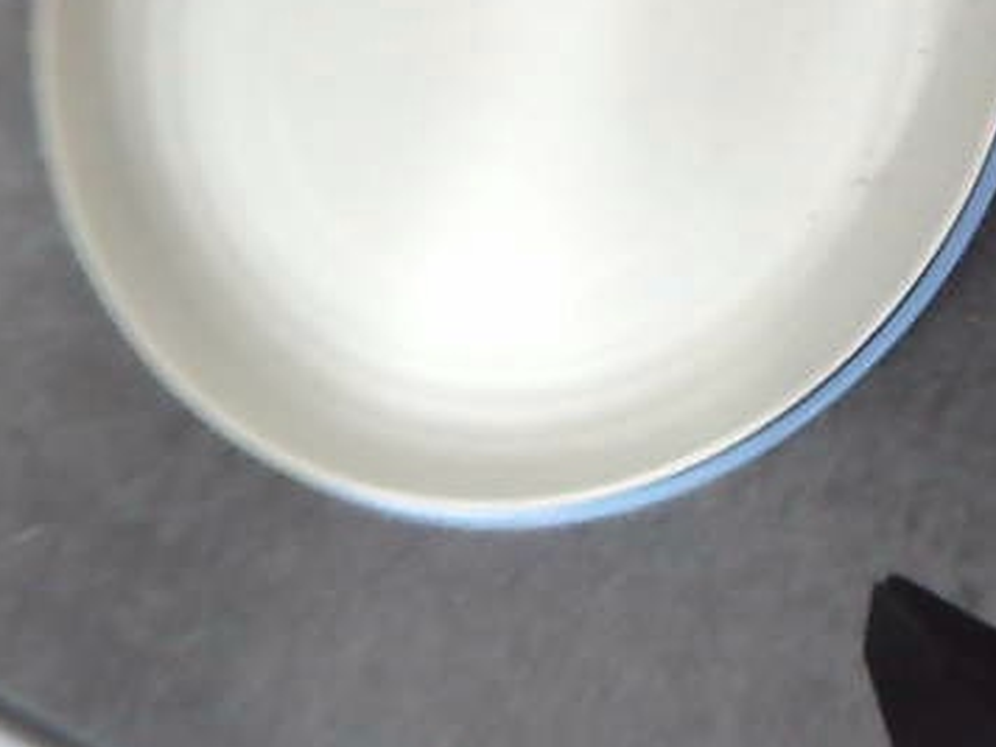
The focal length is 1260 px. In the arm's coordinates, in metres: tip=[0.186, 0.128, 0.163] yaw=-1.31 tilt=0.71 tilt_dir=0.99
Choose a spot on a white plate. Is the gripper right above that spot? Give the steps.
White plate: at (538, 26)
Where the gripper would land: (766, 565)
Offset right in the image ≈ -0.041 m
Offset up in the image ≈ 0.112 m
Image right, in the arm's axes = (cos(yaw), sin(yaw)) = (cos(-1.31), sin(-1.31)) = (0.258, -0.966)
Image up, in the arm's axes = (-sin(yaw), cos(yaw)) = (0.966, 0.258)
Move = offset right × image right + offset up × image up = -0.041 × (0.258, -0.966) + 0.112 × (0.966, 0.258) = (0.098, 0.069) m
Target = tip + move = (0.186, 0.128) + (0.098, 0.069) = (0.284, 0.197) m
Length of the move = √(0.098² + 0.069²) = 0.120 m
Lined up (within 0.02 m)? 0.120 ≥ 0.02, so no
